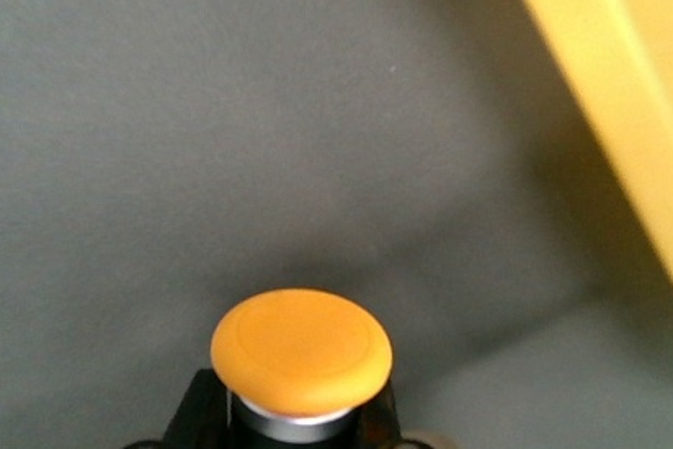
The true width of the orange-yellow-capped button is 4 centimetres.
